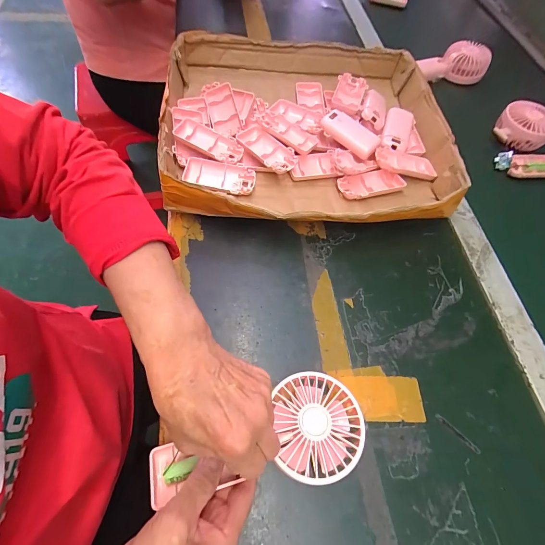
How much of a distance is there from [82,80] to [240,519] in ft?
3.844

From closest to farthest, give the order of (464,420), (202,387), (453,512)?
(202,387), (453,512), (464,420)

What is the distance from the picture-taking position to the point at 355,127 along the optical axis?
0.463 metres

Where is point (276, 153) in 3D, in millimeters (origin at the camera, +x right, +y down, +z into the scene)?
(6, -174, 438)

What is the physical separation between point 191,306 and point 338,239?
0.243m

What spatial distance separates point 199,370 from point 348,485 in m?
0.195

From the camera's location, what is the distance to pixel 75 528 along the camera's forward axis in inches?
10.72

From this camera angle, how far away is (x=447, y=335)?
0.357m

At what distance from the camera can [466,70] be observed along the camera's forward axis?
1.893ft

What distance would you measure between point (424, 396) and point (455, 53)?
0.637 m

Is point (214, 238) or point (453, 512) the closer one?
point (453, 512)

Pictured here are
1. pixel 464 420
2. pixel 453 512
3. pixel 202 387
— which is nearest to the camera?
pixel 202 387

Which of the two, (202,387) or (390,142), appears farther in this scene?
(390,142)

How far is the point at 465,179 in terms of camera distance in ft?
1.269

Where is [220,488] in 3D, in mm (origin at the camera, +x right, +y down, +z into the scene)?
(-43, 178, 247)

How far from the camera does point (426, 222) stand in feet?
1.400

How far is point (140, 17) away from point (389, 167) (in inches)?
23.77

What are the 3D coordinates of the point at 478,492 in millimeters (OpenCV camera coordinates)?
(198, 211, 286)

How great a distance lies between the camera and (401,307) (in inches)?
14.59

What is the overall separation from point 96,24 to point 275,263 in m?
0.651

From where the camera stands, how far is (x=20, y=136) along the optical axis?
206 mm

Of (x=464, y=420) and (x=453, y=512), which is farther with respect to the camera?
(x=464, y=420)

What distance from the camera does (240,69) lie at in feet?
1.730
